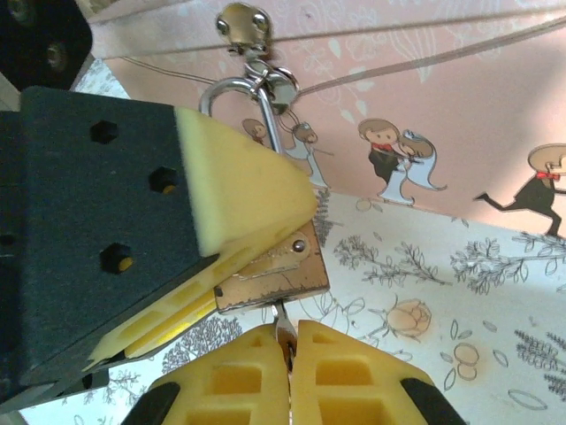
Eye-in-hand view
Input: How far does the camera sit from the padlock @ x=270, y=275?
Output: Somewhere near 8.6 cm.
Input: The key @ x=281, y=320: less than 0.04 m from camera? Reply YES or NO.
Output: NO
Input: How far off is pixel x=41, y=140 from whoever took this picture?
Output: 6.8 cm.
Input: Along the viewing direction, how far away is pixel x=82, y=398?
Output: Somewhere near 22.4 cm.
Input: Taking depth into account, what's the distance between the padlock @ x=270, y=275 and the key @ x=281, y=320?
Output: Close to 1.2 cm.
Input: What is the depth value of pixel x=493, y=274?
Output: I'd estimate 14.8 cm.
